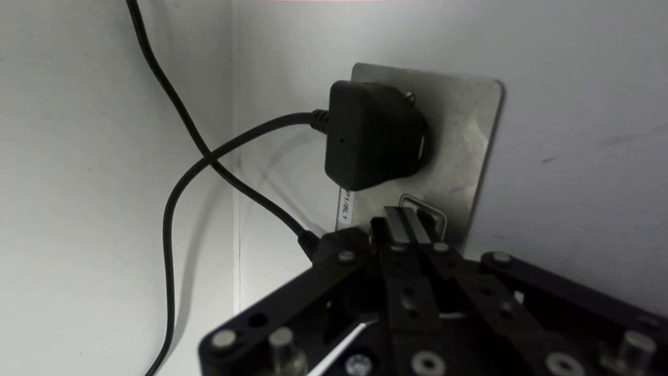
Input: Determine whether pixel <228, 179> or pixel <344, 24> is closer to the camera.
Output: pixel <344, 24>
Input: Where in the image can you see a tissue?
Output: tissue not visible
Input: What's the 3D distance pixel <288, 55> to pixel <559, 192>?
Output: approximately 18.6 centimeters
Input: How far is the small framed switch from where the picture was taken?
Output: approximately 15.5 centimeters
